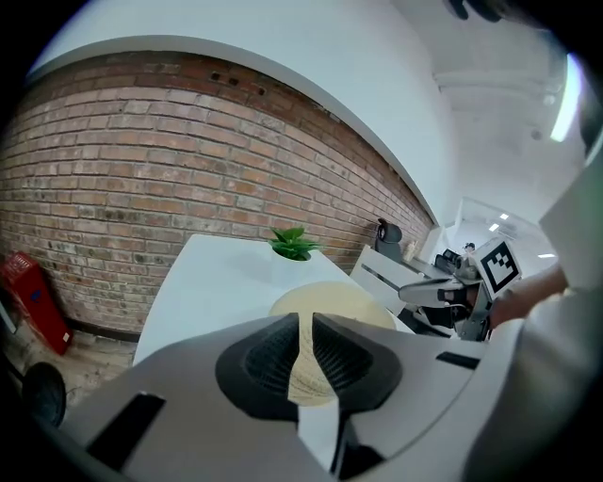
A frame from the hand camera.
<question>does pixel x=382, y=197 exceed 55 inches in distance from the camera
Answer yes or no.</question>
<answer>no</answer>
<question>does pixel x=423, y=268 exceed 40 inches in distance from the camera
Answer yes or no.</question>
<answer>yes</answer>
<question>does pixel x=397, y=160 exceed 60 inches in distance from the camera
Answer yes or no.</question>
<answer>no</answer>
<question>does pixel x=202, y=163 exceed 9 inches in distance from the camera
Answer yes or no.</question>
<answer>yes</answer>
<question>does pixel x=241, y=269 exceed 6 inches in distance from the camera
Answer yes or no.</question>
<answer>yes</answer>
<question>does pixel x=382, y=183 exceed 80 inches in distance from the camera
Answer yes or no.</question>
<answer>no</answer>
